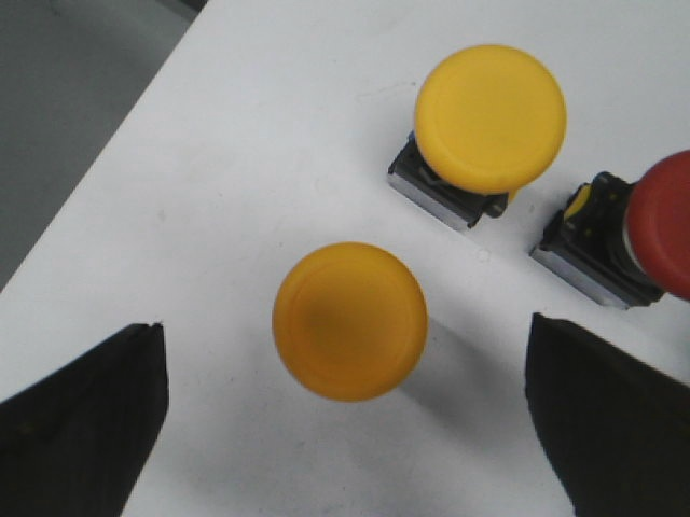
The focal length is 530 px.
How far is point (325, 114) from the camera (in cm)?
21.2
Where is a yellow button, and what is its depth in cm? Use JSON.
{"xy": [350, 322], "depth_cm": 12.8}
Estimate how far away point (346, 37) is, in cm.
21.6
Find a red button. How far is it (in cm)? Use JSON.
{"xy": [658, 220], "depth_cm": 13.0}
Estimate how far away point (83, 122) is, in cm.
102.4
